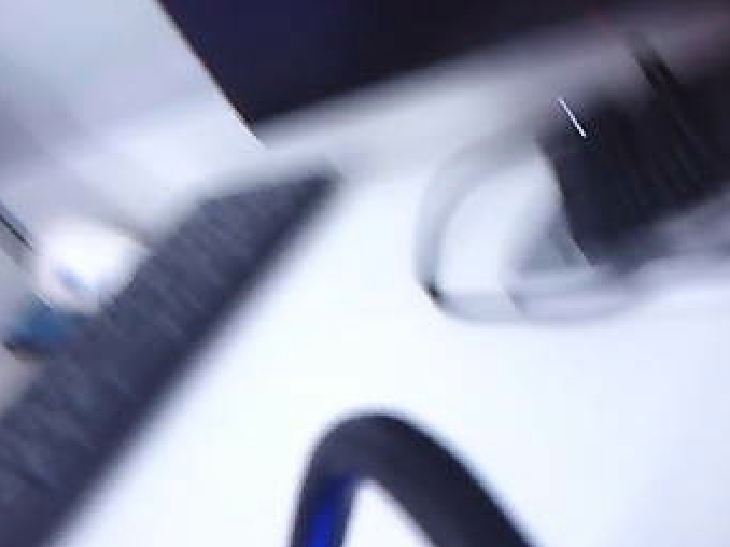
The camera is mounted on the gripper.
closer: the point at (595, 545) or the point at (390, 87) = the point at (595, 545)
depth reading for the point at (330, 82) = 43.2 cm
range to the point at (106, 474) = 47.4 cm
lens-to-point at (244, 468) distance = 41.1 cm
